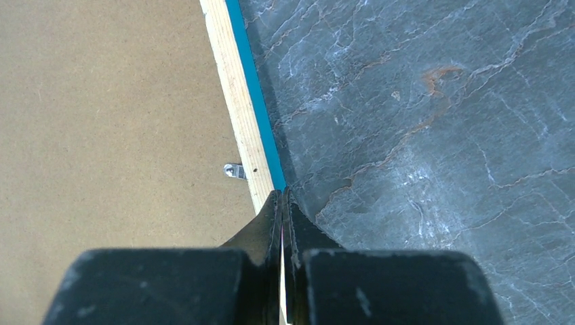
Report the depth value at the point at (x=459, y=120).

Approximately 14.5 cm.

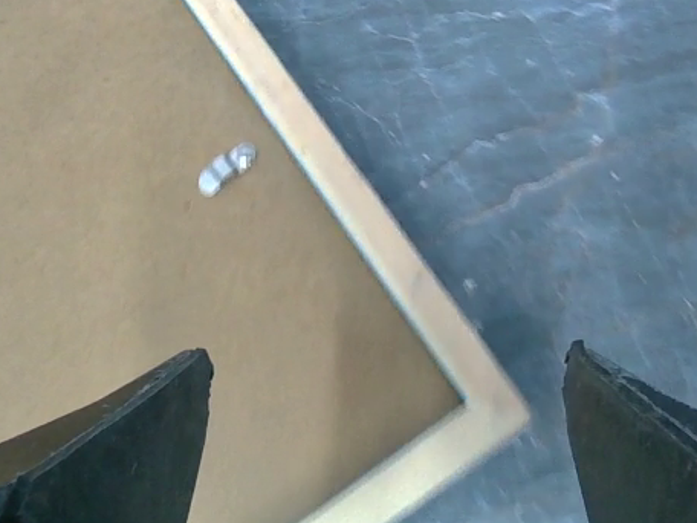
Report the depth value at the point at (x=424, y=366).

Approximately 21.7 cm.

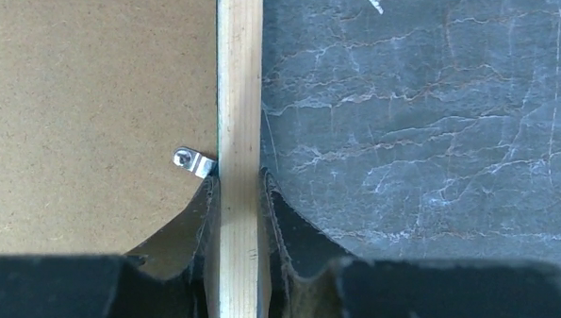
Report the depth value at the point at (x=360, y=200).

Approximately 17.7 cm.

